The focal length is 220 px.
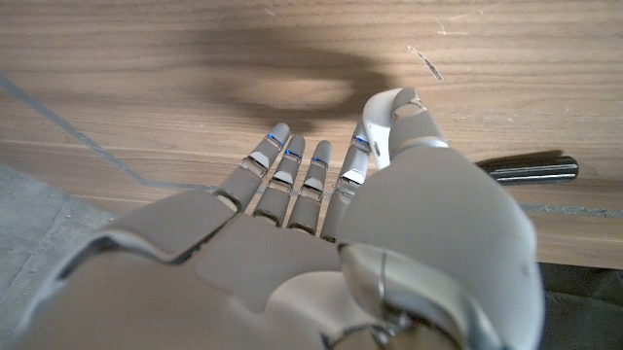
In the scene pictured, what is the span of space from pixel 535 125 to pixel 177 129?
0.333 m

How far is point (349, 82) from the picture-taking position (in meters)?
0.162

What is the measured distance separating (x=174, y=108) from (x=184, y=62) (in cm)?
5.7

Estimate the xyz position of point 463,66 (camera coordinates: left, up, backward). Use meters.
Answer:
(-0.098, 0.071, -0.144)

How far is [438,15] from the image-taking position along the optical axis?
121 mm

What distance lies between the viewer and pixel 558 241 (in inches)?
15.16

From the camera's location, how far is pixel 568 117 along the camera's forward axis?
168 mm

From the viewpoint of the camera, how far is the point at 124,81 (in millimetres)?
183

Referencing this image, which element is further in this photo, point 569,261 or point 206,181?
point 569,261

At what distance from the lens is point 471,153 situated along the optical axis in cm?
21.4

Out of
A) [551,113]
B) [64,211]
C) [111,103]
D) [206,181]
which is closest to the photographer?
[551,113]

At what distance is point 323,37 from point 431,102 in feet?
0.314

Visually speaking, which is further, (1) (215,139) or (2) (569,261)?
(2) (569,261)

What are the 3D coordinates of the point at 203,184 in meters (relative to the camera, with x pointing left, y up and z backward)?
(0.171, -0.002, -0.331)

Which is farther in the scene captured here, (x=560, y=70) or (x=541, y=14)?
(x=560, y=70)

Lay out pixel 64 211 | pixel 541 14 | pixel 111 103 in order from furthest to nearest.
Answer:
pixel 64 211
pixel 111 103
pixel 541 14

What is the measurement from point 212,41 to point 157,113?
11.0 centimetres

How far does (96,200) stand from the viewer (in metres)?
0.442

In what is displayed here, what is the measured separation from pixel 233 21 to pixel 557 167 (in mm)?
284

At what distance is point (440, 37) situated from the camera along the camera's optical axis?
13.1 centimetres

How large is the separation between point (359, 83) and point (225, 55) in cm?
9.9

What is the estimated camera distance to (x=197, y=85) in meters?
0.179

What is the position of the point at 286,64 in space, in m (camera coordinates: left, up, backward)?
(0.021, 0.078, -0.156)
